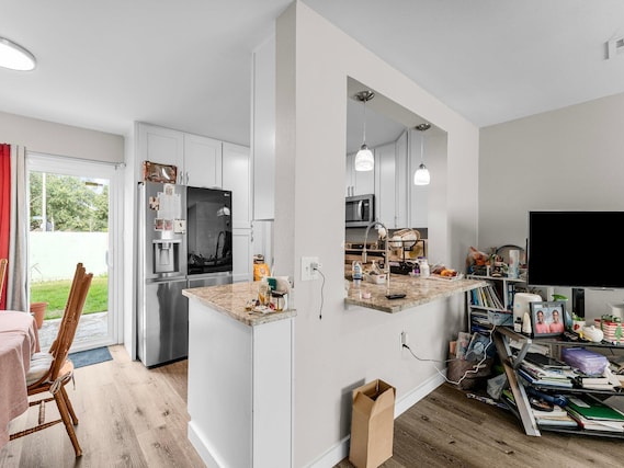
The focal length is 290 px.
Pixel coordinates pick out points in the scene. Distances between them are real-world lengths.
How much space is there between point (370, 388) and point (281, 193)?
1.32 m

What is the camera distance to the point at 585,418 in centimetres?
207

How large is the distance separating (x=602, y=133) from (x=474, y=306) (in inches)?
70.6

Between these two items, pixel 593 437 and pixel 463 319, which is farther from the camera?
pixel 463 319

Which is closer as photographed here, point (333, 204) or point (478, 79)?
point (333, 204)

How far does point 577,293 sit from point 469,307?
78 centimetres

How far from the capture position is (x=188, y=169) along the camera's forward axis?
3.25 metres

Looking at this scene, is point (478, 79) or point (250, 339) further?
point (478, 79)

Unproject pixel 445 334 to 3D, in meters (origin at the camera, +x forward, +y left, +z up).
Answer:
(2.75, -1.21, -0.92)

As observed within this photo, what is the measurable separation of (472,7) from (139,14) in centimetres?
172

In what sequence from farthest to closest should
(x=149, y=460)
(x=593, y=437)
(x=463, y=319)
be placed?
(x=463, y=319) > (x=593, y=437) > (x=149, y=460)

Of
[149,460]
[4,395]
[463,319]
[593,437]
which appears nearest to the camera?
[4,395]

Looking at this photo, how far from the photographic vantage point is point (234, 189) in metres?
3.67

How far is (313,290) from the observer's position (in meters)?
1.55

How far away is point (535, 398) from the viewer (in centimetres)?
223

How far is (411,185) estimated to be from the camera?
131 inches

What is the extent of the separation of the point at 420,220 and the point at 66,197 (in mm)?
3940

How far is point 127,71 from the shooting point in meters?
2.02

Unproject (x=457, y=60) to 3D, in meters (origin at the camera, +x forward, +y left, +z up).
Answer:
(2.01, -0.97, 1.16)

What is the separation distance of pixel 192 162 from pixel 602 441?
4145 mm

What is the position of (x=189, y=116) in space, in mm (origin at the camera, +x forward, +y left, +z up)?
(2805, 1215, 1154)

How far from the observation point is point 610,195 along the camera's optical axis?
257 cm

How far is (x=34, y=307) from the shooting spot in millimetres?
2748
